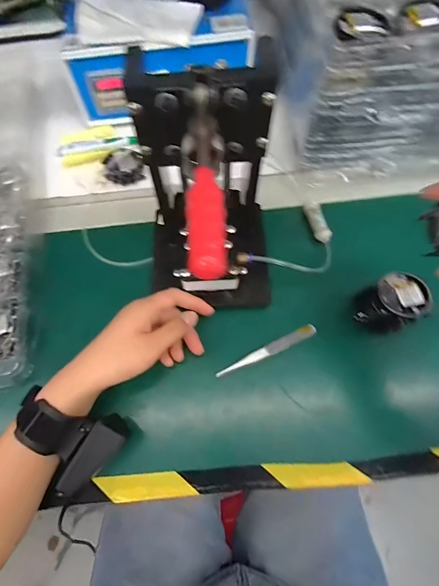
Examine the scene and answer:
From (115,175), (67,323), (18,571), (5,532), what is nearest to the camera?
(5,532)

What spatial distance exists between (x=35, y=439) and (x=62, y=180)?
332mm

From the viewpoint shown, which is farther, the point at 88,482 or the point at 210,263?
the point at 88,482

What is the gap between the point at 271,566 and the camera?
458mm

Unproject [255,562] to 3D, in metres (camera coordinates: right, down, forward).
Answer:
(0.047, 0.364, 0.471)

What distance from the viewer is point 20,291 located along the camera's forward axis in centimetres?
36.2

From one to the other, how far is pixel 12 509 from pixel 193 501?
0.820 feet

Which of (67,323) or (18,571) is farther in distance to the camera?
(18,571)

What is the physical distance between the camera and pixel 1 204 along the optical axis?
390 millimetres

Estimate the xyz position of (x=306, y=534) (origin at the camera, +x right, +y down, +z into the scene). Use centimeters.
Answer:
(11.0, 31.0, 45.0)

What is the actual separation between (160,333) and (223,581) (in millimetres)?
329

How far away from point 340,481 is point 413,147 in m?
0.367

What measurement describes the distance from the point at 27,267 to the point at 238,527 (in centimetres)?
47.2

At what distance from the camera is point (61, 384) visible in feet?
0.922

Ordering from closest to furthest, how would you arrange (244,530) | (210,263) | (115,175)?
1. (210,263)
2. (115,175)
3. (244,530)

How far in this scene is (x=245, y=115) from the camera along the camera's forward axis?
214 millimetres

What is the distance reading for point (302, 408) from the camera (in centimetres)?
60.3

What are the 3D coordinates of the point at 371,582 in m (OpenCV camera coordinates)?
(0.189, 0.362, 0.446)

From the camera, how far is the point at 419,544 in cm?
92.3

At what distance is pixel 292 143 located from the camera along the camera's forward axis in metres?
0.416

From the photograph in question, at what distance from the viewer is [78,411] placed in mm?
286

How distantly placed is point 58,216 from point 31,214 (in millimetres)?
31

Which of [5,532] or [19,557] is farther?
[19,557]
